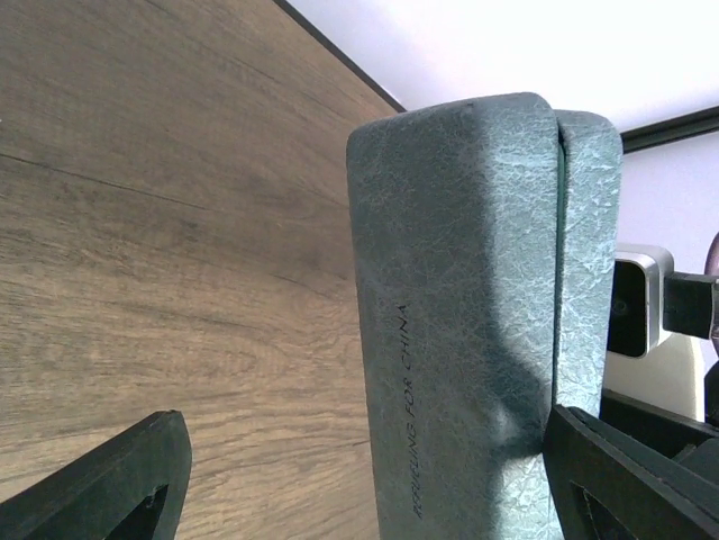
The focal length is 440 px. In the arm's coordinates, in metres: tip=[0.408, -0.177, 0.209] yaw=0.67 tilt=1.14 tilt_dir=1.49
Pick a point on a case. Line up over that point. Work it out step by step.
Case: pixel (472, 315)
Going straight down, the gripper lands at: (13, 419)
Offset right in the image: about 0.001 m
Offset up in the image: about 0.024 m
Image right, in the arm's axes = (cos(yaw), sin(yaw)) = (cos(0.67), sin(0.67)) = (0.784, 0.621)
Image up, in the arm's axes = (-sin(yaw), cos(yaw)) = (-0.621, 0.784)
Move = offset right * image right + offset up * image up = 0.001 * (0.784, 0.621) + 0.024 * (-0.621, 0.784) = (-0.014, 0.019) m
New position = tip + move = (0.408, -0.177) + (-0.014, 0.019) = (0.394, -0.158) m
Distance to move = sqrt((-0.014)^2 + 0.019^2) = 0.024 m
Lined up already (within 0.02 m)? 0.024 >= 0.02, so no
